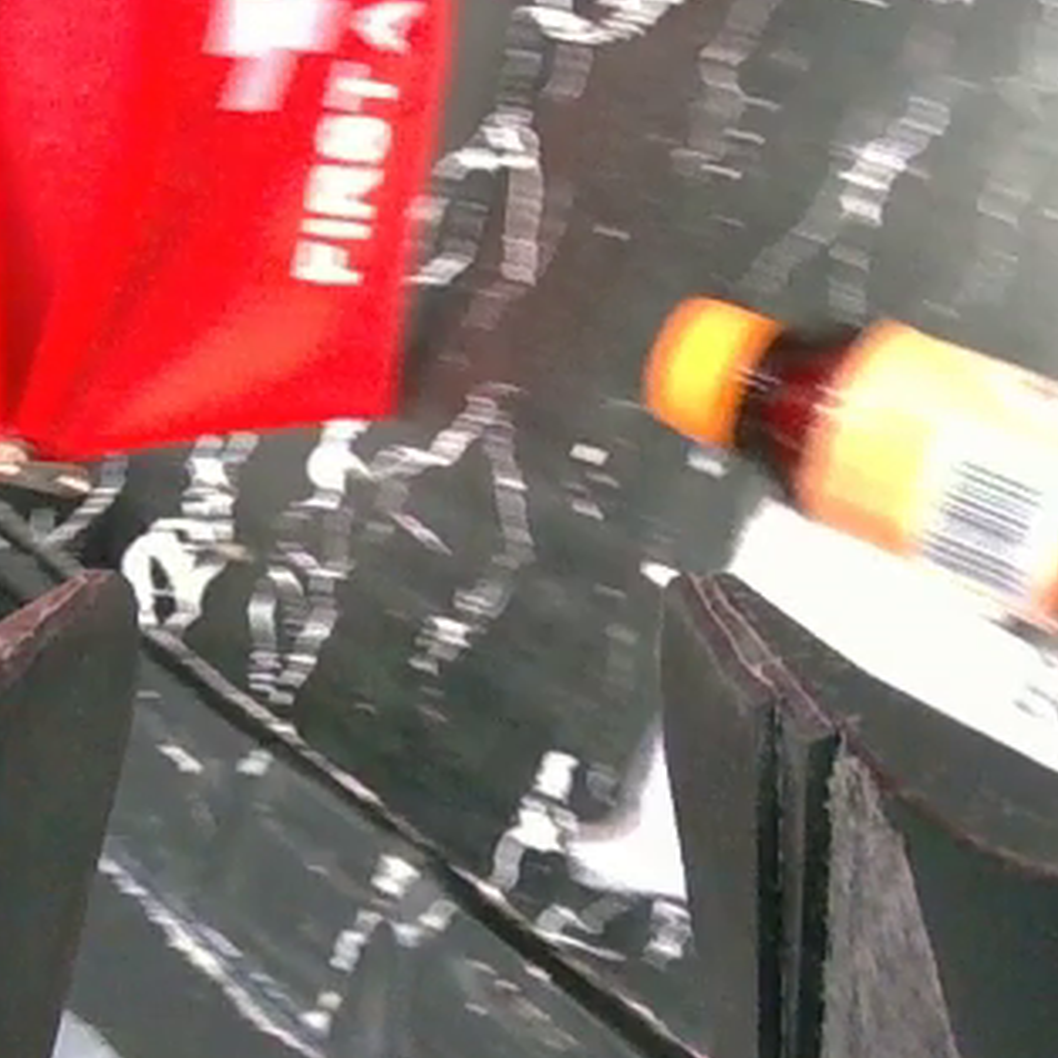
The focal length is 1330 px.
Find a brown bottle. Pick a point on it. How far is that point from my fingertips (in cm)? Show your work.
Where the fingertips would meet: at (395, 596), depth ~ 14.9 cm
Brown bottle: at (911, 443), depth ~ 23.9 cm
Ahead = object depth - fingertip depth = 23.9 - 14.9 = 9.0 cm
Right of the fingertips ~ 8.8 cm
Down from the fingertips ~ -1.7 cm
Distance = sqrt(ahead**2 + right**2 + down**2) = sqrt(9.0**2 + 8.8**2 + (-1.7)**2) = 12.7 cm
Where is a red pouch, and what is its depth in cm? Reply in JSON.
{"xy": [116, 207], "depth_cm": 24.5}
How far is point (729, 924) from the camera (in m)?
0.117
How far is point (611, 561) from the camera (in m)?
0.317
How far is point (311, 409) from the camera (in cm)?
30.6
